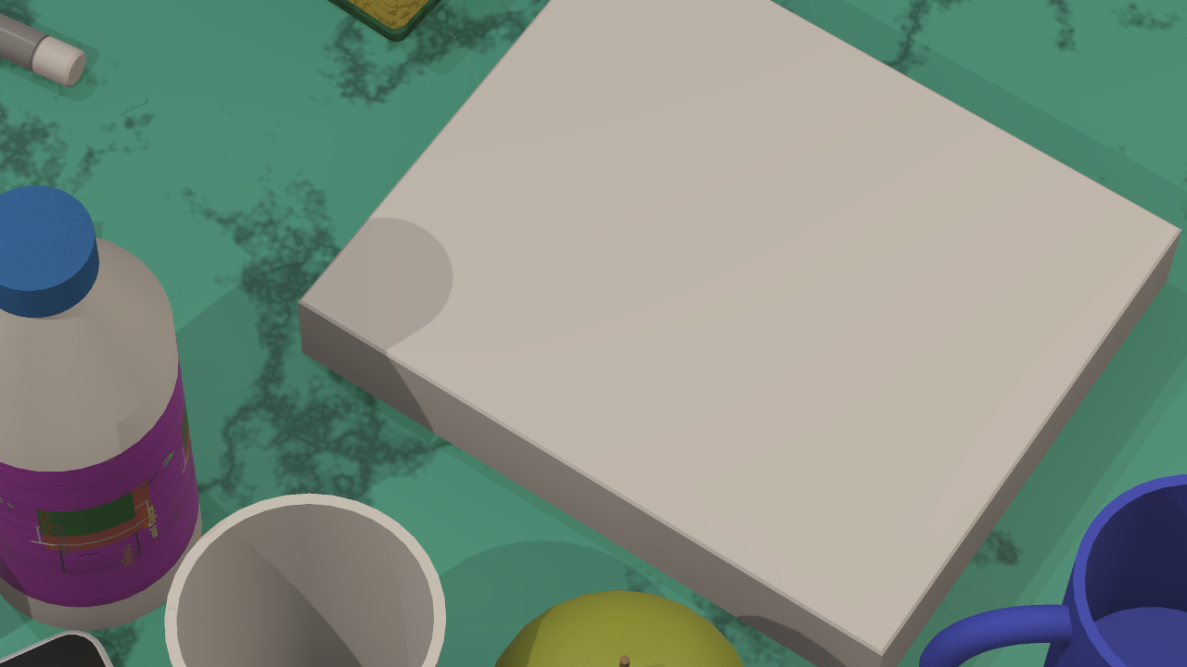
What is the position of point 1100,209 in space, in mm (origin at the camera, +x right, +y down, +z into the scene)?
(144, -35, 1089)

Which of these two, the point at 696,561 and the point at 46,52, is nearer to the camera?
the point at 696,561

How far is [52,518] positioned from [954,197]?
0.907 feet

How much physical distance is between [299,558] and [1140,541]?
0.732 feet

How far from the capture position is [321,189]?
3.679 feet

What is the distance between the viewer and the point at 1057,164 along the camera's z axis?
3.596ft

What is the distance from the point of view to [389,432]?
42.58 inches

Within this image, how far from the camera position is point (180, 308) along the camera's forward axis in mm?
1100

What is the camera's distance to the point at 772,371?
1.060m

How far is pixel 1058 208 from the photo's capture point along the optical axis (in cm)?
108.9

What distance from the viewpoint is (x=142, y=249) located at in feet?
3.641

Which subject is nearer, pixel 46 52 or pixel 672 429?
pixel 672 429

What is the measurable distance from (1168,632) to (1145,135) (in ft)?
0.543

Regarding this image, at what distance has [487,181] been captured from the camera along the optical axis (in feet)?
3.572

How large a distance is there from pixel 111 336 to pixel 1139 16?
367mm

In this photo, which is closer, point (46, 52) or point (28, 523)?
point (28, 523)

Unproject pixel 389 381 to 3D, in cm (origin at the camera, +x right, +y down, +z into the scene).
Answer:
(-5.7, 1.3, 107.2)

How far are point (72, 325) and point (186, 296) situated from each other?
163 millimetres

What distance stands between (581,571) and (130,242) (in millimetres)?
168

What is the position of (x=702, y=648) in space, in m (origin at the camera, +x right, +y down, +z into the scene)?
(0.028, 0.081, 0.982)

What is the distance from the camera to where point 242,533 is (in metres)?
0.971
